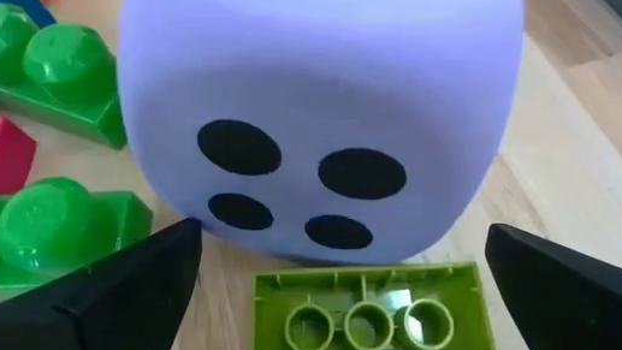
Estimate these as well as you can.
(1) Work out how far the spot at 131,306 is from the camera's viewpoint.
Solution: Somewhere near 7.3 centimeters.
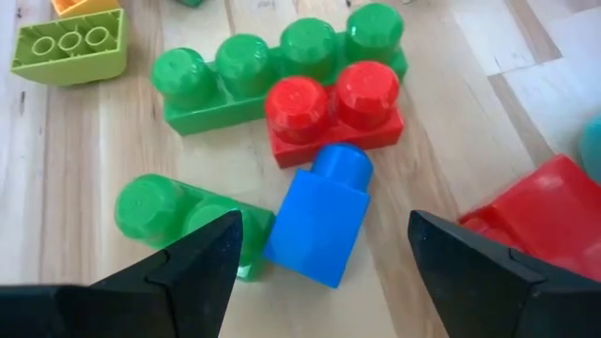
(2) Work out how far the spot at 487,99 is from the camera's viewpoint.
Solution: Somewhere near 16.1 centimeters.
